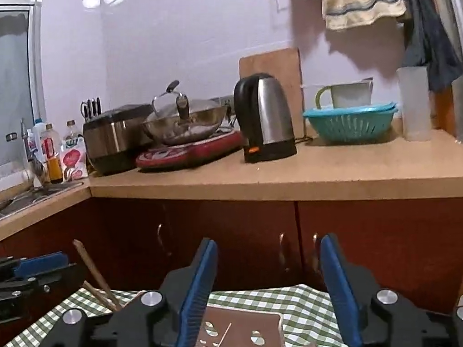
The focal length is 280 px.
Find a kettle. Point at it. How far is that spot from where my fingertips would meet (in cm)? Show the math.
Where the fingertips would meet: at (270, 252), depth ≈ 12.9 cm
Kettle: at (259, 99), depth ≈ 68.3 cm
Forward = object depth − fingertip depth = 68.3 − 12.9 = 55.4 cm
Right of the fingertips ≈ -2.2 cm
Down from the fingertips ≈ -22.7 cm
Distance = √(forward² + right² + down²) = √(55.4² + (-2.2)² + (-22.7)²) = 59.9 cm
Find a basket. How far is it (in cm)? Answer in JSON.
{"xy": [355, 123], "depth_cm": 72.7}
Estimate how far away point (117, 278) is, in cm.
89.6
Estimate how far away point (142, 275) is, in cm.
84.2
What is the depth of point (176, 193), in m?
0.643
